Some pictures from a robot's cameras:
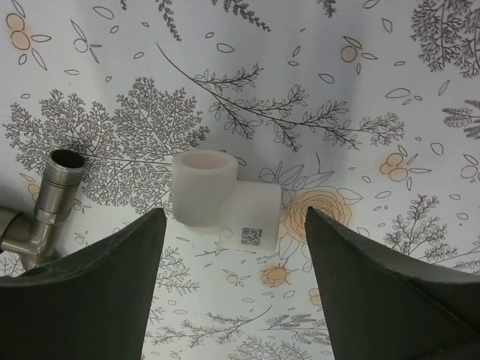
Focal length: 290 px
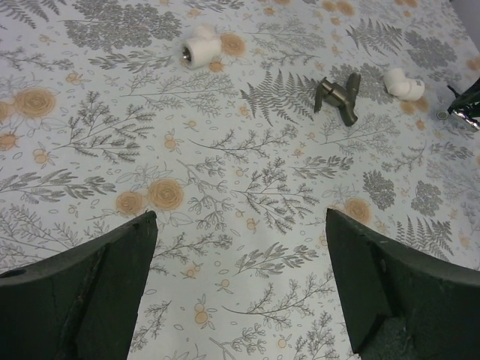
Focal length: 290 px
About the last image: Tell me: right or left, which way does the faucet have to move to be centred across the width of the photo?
left
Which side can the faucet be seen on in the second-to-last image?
left
